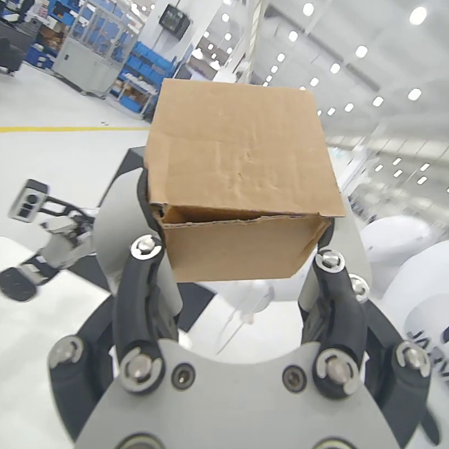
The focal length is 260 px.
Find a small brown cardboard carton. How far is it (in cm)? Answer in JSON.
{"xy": [245, 196], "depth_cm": 10.4}
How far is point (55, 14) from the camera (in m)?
5.511
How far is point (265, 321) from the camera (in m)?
2.318
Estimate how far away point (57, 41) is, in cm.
561.5
